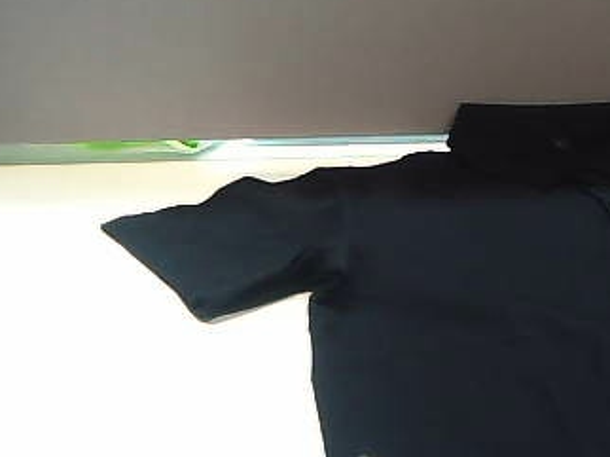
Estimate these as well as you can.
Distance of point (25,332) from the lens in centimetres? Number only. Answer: 50.7
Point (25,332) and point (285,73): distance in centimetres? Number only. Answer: 33.6
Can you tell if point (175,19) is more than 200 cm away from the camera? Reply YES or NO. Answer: NO
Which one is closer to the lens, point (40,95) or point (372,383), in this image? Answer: point (372,383)
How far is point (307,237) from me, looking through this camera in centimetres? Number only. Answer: 61.5
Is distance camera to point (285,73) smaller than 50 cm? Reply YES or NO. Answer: NO
